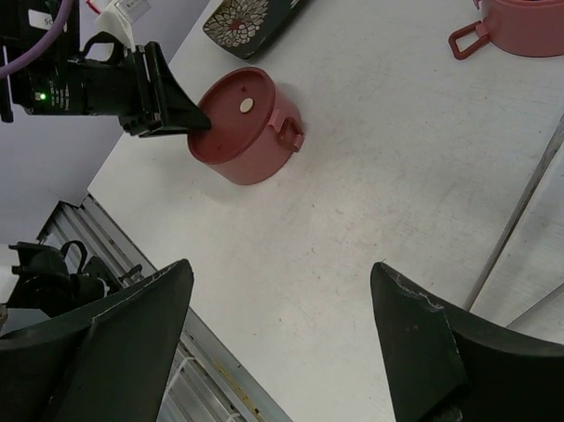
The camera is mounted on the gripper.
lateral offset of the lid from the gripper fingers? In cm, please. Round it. left by 7 cm
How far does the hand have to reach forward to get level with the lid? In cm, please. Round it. roughly 36 cm
